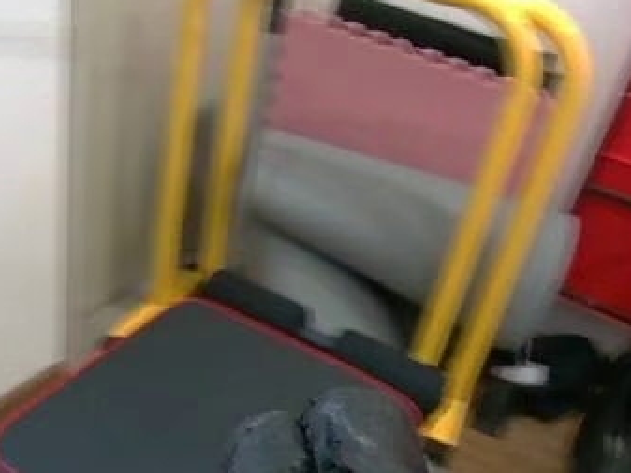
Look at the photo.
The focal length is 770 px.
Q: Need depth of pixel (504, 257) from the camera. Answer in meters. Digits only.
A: 1.228
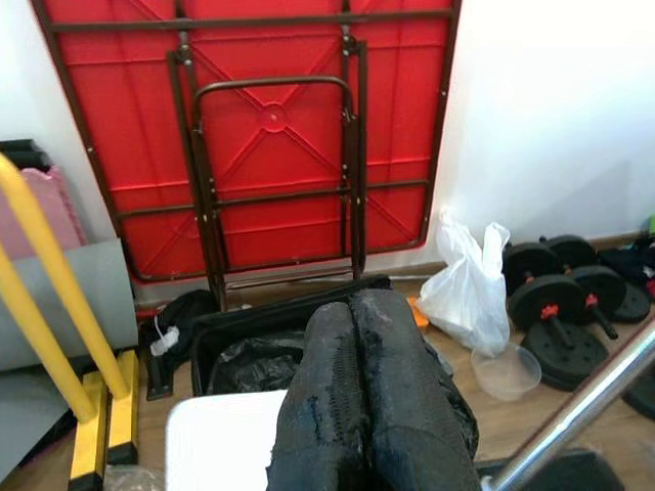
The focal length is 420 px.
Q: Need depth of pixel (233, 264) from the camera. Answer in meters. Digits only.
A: 1.147
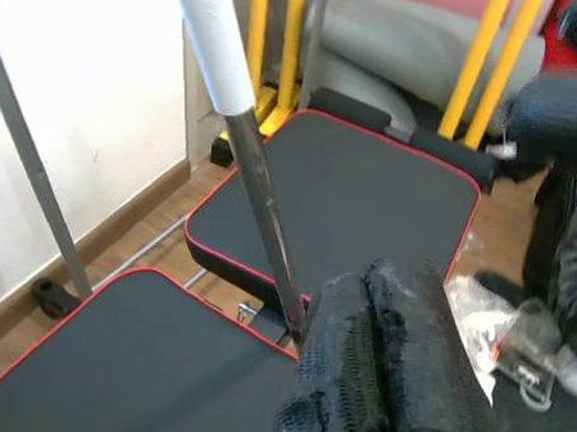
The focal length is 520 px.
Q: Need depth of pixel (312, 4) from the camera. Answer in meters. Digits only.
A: 1.161
